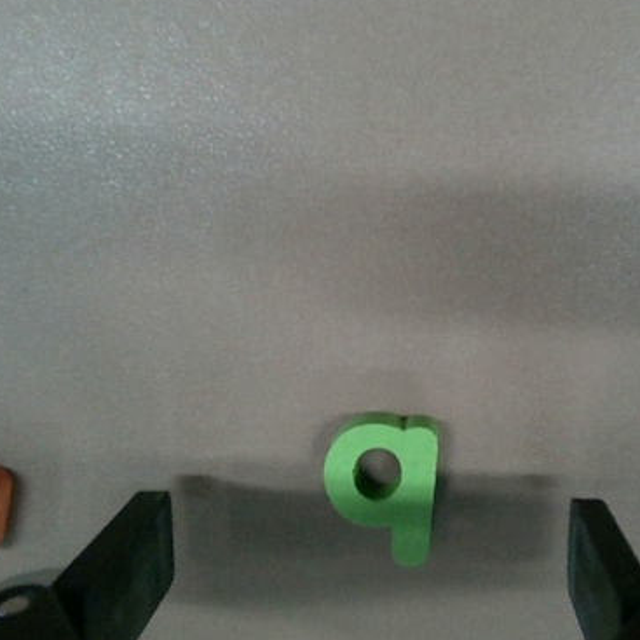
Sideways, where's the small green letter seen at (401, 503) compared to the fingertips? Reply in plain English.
0.8 cm right.

